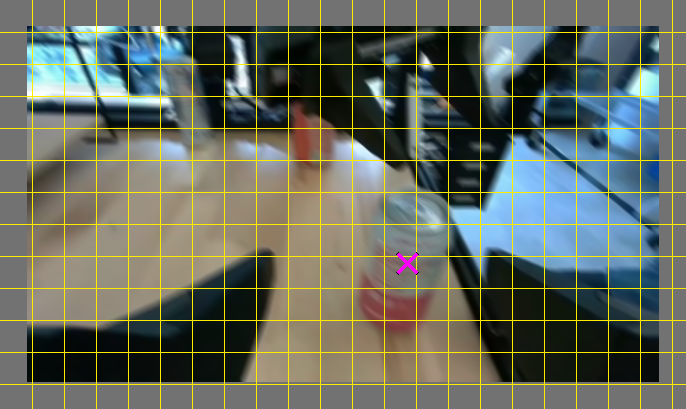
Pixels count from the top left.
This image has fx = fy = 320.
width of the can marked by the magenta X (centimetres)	5.8
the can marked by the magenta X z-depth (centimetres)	22.9
